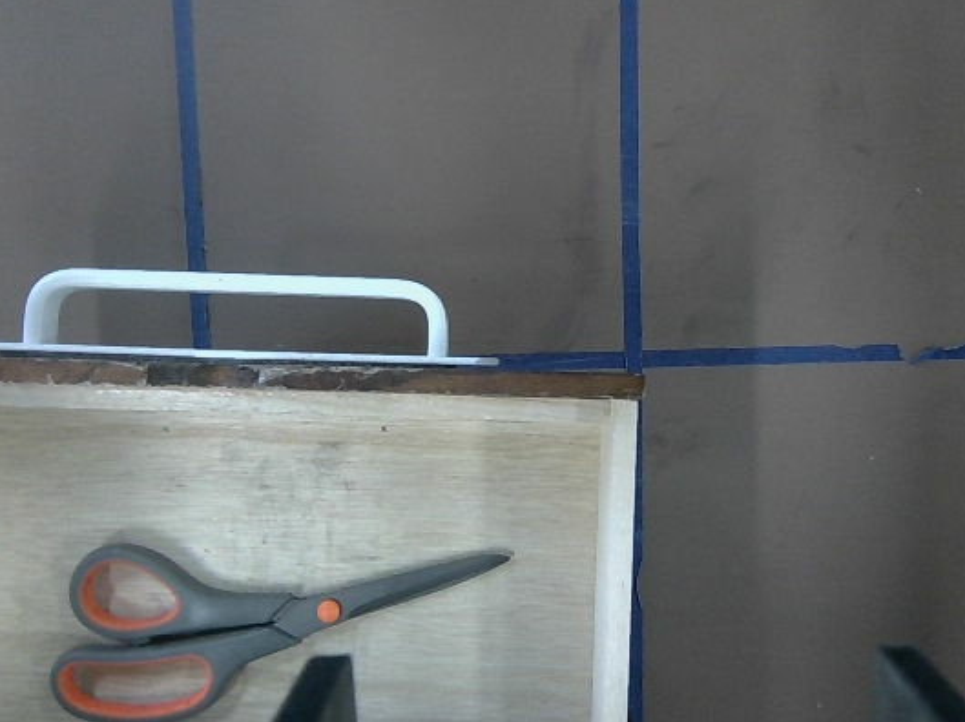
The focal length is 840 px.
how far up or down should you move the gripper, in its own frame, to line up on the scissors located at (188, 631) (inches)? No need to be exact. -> 3 in down
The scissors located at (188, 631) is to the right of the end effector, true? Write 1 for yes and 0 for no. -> 0
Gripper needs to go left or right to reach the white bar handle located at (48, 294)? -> Left
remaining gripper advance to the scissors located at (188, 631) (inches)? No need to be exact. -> 8 in
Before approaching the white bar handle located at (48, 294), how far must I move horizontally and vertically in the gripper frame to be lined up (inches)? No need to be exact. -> 8 in left; 3 in up
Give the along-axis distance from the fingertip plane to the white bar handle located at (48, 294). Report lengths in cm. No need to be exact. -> 18 cm
